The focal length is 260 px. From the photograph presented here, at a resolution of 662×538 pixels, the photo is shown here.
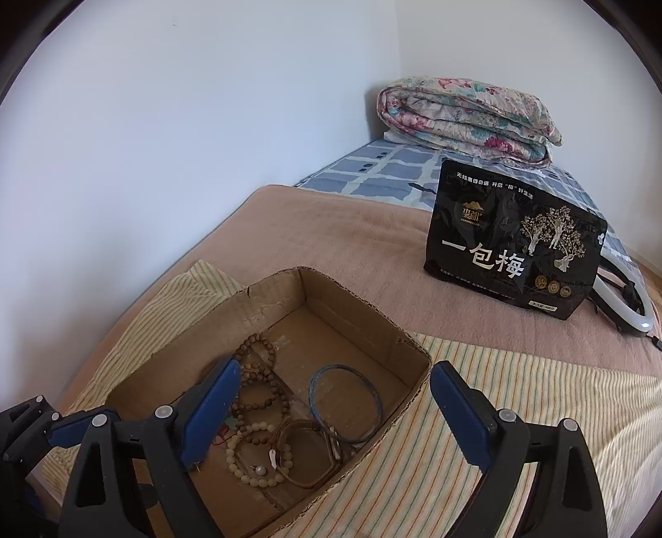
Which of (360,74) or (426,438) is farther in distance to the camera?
(360,74)

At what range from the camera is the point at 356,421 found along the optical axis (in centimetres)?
18.7

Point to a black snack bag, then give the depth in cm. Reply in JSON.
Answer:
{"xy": [513, 249], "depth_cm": 24.7}

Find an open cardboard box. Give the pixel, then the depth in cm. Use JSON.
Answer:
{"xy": [363, 306], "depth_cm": 21.3}

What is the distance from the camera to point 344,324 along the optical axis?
0.248 m

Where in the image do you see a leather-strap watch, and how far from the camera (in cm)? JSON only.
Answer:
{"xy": [310, 452], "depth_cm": 16.8}

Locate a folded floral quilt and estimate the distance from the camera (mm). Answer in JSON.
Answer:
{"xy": [468, 114], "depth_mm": 724}

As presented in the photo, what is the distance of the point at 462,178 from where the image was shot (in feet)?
0.830

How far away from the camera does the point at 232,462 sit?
15.7cm

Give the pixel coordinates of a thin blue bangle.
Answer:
(344, 400)

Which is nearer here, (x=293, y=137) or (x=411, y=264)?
(x=411, y=264)

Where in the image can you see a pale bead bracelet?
(247,461)

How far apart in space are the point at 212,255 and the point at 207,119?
25.8cm

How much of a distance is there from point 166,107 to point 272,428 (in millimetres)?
475

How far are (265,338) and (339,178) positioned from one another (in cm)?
51.2

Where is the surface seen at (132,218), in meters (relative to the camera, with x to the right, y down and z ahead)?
(-0.313, -0.088, 0.311)

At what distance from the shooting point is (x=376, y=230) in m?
0.413

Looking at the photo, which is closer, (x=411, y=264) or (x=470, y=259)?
(x=470, y=259)

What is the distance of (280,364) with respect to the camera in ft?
0.761

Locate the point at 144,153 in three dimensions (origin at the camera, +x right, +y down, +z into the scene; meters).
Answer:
(-0.292, -0.189, 0.292)

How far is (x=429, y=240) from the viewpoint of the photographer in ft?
0.970

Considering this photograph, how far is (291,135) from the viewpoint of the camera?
58.5 centimetres

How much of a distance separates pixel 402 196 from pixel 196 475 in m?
0.576
